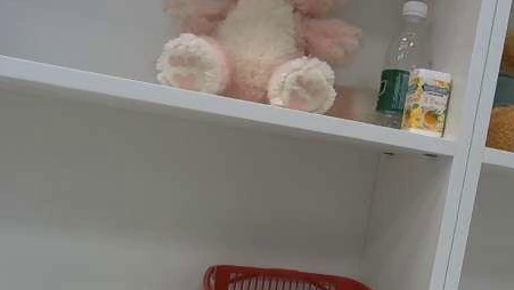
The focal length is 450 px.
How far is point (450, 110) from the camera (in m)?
0.533
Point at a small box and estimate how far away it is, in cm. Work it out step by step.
Pixel: (431, 86)
Edge pixels: (406, 98), (447, 105)
Apparent size = √((447 - 406)² + (105 - 98)²) = 42 px
Actual size ≈ 5.0 cm
Distance from the camera = focal length × actual size / apparent size = 450 × 5.0 / 42 = 53.6 cm
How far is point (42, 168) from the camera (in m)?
0.629
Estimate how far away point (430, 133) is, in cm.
53.5
